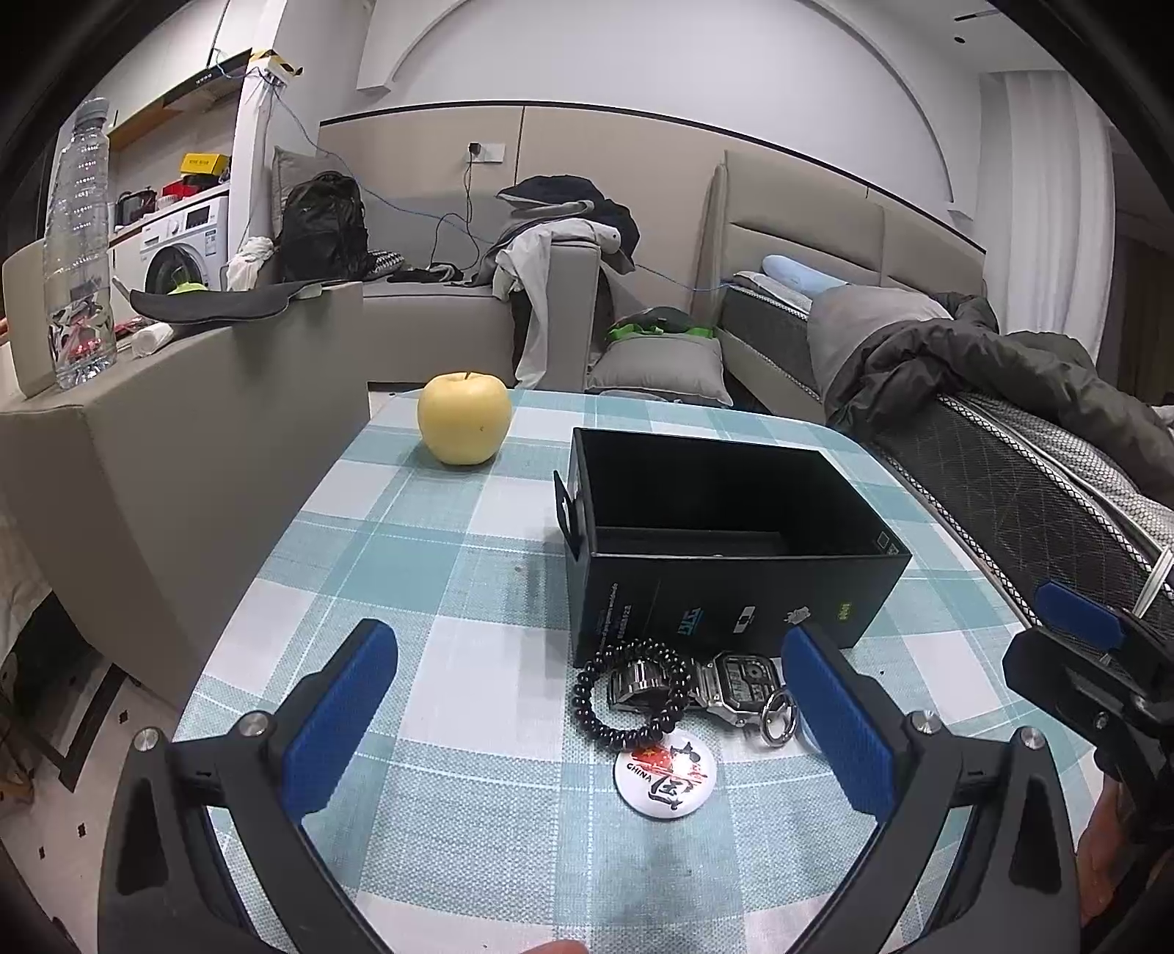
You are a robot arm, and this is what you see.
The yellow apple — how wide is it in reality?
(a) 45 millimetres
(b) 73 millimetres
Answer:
b
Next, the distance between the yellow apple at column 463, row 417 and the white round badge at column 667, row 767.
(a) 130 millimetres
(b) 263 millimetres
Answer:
b
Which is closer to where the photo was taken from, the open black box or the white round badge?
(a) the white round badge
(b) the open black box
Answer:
a
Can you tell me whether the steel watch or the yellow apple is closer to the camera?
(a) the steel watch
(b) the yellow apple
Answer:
a
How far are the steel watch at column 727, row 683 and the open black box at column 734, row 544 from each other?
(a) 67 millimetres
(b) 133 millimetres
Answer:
b
